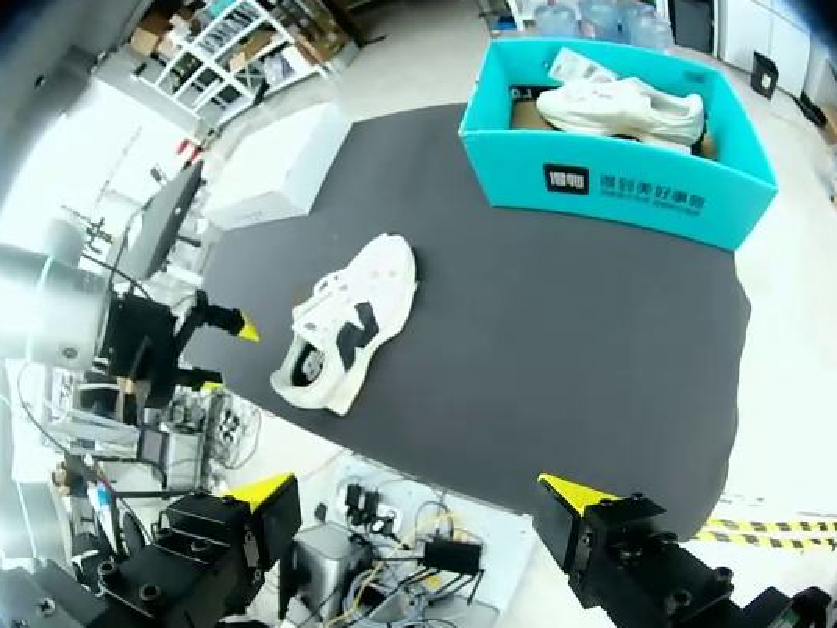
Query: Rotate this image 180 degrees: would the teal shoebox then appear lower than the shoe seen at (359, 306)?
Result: Yes
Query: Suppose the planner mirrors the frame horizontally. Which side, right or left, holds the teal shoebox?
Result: Left
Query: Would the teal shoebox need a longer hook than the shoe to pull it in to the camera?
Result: No
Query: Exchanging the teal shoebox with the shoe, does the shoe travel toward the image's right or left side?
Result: Right
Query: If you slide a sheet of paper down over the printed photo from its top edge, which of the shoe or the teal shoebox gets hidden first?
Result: The teal shoebox
